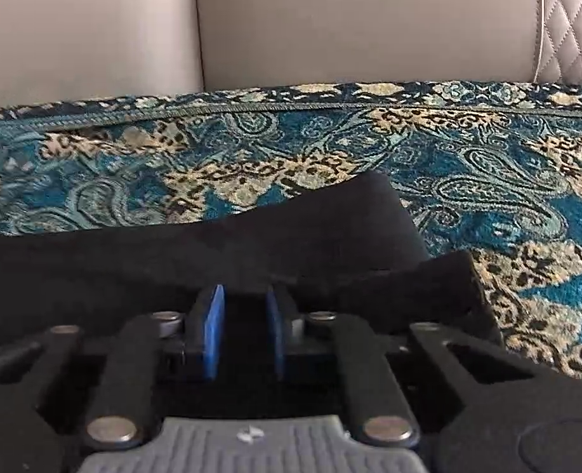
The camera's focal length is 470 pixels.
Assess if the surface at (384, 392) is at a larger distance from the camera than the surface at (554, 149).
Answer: No.
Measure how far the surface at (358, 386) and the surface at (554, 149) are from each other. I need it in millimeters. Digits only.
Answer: 275
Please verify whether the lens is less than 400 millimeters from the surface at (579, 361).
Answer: Yes.
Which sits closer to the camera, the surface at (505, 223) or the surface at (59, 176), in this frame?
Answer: surface at (505, 223)
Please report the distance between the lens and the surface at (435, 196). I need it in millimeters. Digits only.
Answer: 240
